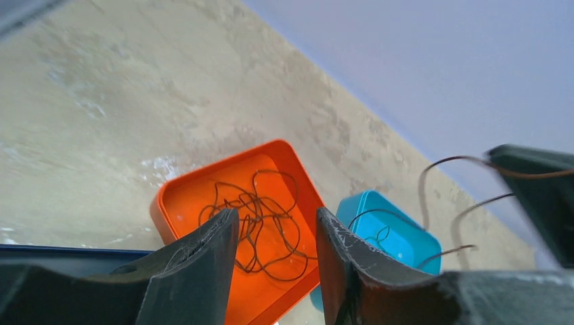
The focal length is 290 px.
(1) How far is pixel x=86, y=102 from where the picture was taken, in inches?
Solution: 13.2
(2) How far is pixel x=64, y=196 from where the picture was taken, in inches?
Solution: 11.5
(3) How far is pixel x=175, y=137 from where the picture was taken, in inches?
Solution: 14.8
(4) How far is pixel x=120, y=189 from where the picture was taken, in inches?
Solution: 12.7
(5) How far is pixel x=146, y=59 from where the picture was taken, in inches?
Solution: 15.4
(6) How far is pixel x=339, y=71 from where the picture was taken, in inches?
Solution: 23.0
